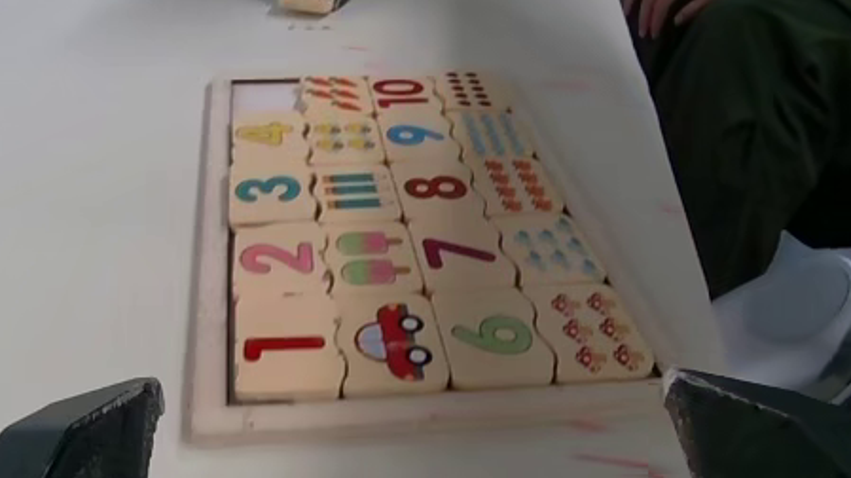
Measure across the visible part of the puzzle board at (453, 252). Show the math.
Physical size ~ 12.6 cm
Endpoints: (200, 261), (602, 248)
Size in pixels = sqrt((602 - 200)**2 + (261 - 248)**2) = 402 px
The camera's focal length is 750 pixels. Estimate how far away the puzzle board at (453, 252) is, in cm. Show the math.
Distance from the camera = focal length * physical size / size in pixels = 750 * 12.6 / 402 = 23.5 cm
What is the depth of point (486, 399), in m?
0.188
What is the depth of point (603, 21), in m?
0.389
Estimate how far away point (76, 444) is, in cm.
7.3
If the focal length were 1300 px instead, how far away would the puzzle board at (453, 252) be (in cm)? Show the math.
Distance from the camera = focal length * physical size / size in pixels = 1300 * 12.6 / 402 = 40.7 cm
